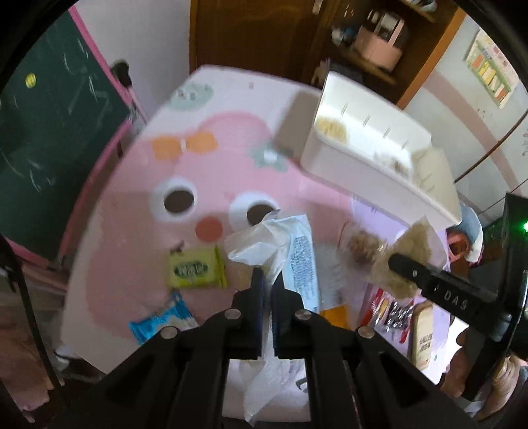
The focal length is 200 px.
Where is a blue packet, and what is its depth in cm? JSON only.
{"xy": [175, 313], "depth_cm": 18.7}
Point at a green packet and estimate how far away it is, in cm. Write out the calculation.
Location: (200, 265)
Opposite edges: (197, 247), (197, 286)
Apparent size = 286 - 247 = 39 px
Actual size ≈ 4.2 cm
Depth = focal length × actual size / apparent size = 200 × 4.2 / 39 = 21.5 cm
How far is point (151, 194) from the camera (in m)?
0.248
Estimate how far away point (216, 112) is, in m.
0.330
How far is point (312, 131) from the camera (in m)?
0.235
